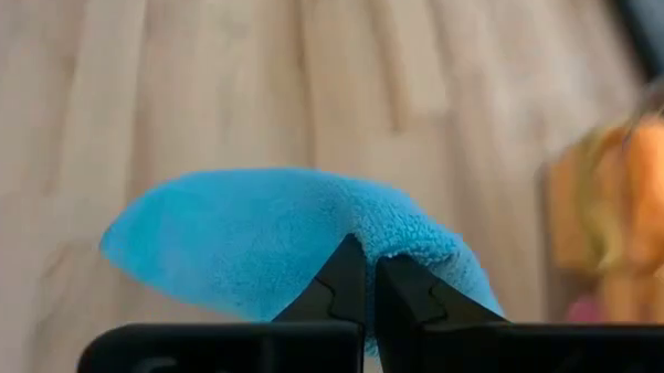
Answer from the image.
What's the depth of point [474, 71] in this frame?
A) 14.3 inches
B) 30.9 inches
C) 6.6 inches
A
Of the two, point [472, 311] and point [617, 28], which is closest to the camera?
A) point [472, 311]
B) point [617, 28]
A
How distant is point [617, 28] from point [435, 360]?
A) 21.7 inches
B) 11.4 inches
C) 5.9 inches
D) 3.1 inches
A
Work out how far point [301, 91] is from the camera's viewpoint.
A) 12.4 inches
B) 22.7 inches
C) 76.0 inches
D) 41.6 inches
A
Point [238, 163] or point [355, 50], farther from camera?
A) point [238, 163]
B) point [355, 50]
B
Where along the depth axis is point [435, 360], counting from the camera?
A) 8.4 inches
B) 5.4 inches
C) 2.2 inches
D) 3.5 inches
C
How far apart are point [474, 71] and point [238, 163] in real space, point to point?
A) 10.0 inches
B) 4.1 inches
C) 6.4 inches
D) 2.6 inches
A
Point [355, 50] is how far from point [472, 311]?
A) 12.6 inches
B) 7.6 inches
A
